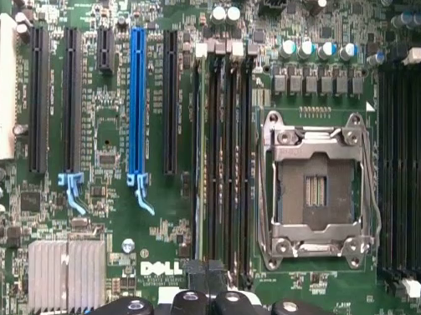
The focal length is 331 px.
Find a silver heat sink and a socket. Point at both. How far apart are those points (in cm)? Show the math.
Silver heat sink: at (65, 276), depth ~ 20.3 cm
Socket: at (316, 190), depth ~ 21.8 cm
Difference in the image plane ~ 16.8 cm
Depth difference = 21.8 - 20.3 = 1.5 cm
Distance = sqrt(difference in the image plane**2 + depth difference**2) = sqrt(16.8**2 + 1.5**2) = 16.9 cm
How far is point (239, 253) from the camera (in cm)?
21.5
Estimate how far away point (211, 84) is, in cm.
21.5
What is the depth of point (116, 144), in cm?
21.3
